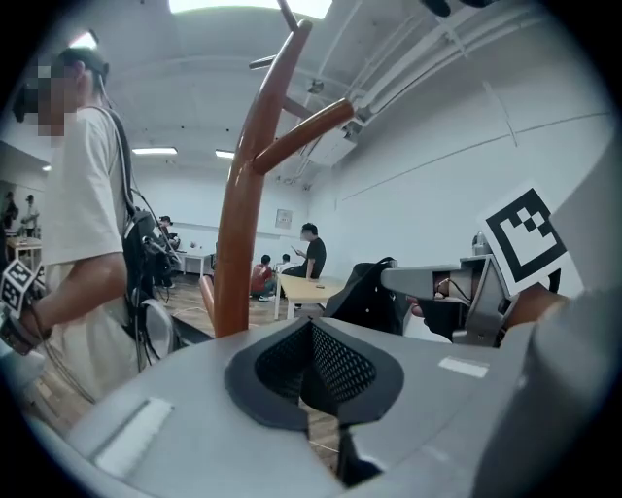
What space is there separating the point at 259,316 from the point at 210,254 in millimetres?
2318

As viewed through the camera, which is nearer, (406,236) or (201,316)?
(406,236)

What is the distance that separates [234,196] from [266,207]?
4475mm

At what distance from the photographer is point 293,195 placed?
453.5 cm

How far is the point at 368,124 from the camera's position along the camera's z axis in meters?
2.006

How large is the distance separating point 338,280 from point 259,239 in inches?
112.18

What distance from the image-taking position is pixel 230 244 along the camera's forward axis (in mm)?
103

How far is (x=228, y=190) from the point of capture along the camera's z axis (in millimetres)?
102

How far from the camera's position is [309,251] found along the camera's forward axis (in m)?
2.221

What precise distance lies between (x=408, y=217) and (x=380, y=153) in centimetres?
110.9

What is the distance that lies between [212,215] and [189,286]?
200.1 centimetres

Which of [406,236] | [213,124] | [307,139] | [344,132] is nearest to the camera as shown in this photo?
[307,139]

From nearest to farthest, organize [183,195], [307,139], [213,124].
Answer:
[307,139]
[213,124]
[183,195]

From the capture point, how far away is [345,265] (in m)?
2.357

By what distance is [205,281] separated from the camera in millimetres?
170

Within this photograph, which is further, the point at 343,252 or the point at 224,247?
the point at 343,252

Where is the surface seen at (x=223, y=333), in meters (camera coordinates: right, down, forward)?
(-0.071, 0.069, 0.098)

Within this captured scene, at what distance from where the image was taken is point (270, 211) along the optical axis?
169.12 inches

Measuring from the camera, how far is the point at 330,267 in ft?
9.182

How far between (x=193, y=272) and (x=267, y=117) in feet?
16.382

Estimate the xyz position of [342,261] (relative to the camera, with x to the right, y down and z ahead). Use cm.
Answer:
(54.3, 24.0, 245.4)

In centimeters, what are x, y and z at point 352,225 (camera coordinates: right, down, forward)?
(67.1, -35.4, 230.1)

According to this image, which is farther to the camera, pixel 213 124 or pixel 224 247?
pixel 213 124
